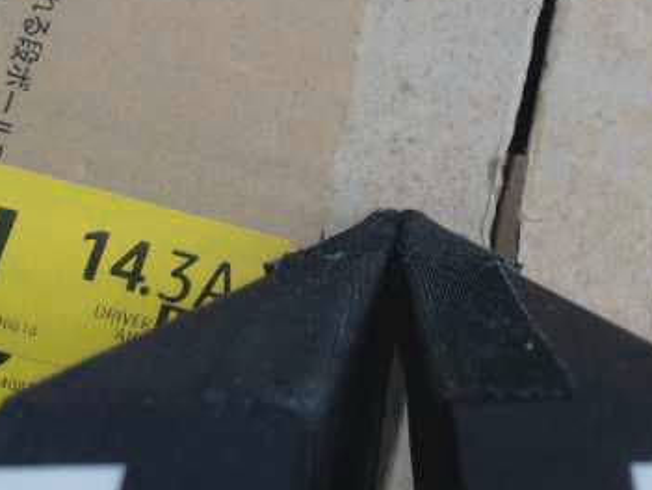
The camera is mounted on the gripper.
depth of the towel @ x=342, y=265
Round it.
I'd need a view that shows the towel, and this one doesn't.
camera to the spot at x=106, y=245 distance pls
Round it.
About 19 centimeters
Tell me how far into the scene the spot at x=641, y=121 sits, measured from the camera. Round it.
About 21 centimeters
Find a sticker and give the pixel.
x=21, y=275
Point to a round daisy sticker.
I don't see any round daisy sticker in this image.
